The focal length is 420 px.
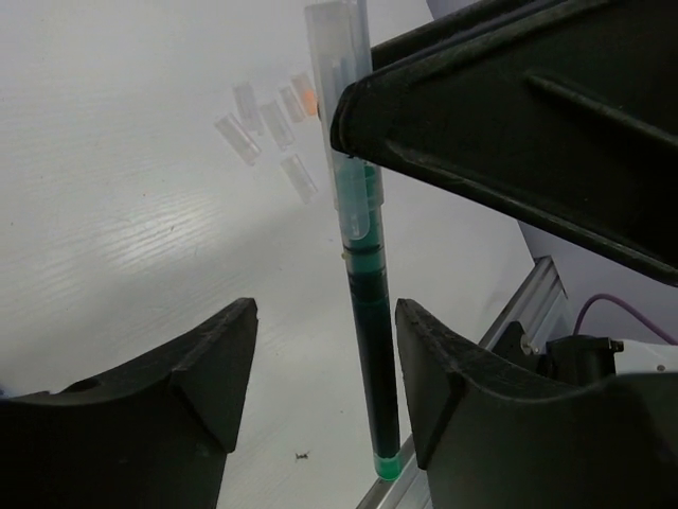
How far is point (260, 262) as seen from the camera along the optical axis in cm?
33.3

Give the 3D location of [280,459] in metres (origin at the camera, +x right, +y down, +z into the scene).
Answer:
(-0.046, 0.149, 0.309)

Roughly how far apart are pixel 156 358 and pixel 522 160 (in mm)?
87

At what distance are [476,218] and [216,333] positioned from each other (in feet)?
1.756

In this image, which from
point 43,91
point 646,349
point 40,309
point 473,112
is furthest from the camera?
point 646,349

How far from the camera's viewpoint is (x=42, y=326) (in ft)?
0.751

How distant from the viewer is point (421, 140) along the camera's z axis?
0.255 feet

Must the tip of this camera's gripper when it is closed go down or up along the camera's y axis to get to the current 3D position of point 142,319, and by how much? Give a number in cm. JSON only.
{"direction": "down", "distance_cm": 2.2}

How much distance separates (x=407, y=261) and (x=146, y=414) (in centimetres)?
40.8

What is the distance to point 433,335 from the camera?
0.103 meters

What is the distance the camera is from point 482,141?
7.9 cm

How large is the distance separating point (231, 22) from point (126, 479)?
15.40 inches

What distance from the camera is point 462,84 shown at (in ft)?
0.245

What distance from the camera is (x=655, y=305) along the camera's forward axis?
2.130 ft

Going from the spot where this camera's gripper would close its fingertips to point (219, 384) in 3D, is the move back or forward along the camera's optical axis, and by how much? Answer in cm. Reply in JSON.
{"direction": "back", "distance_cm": 4.4}

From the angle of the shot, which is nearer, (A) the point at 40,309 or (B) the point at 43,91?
(A) the point at 40,309

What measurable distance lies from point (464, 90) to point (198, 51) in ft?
1.067

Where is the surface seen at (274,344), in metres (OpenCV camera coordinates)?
(-0.053, 0.066, 0.327)

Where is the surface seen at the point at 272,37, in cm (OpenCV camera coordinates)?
(-6.6, -21.3, 39.4)

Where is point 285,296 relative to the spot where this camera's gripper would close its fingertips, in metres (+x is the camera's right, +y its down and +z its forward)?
(-0.041, 0.013, 0.194)

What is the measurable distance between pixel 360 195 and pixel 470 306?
477mm

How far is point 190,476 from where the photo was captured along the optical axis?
0.282 ft

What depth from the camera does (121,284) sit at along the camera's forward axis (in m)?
0.260

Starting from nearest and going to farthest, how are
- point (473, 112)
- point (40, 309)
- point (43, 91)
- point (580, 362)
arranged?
point (473, 112), point (40, 309), point (43, 91), point (580, 362)

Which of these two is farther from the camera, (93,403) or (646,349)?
(646,349)

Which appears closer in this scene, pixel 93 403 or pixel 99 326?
pixel 93 403

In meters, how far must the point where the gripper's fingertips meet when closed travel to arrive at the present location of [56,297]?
0.181
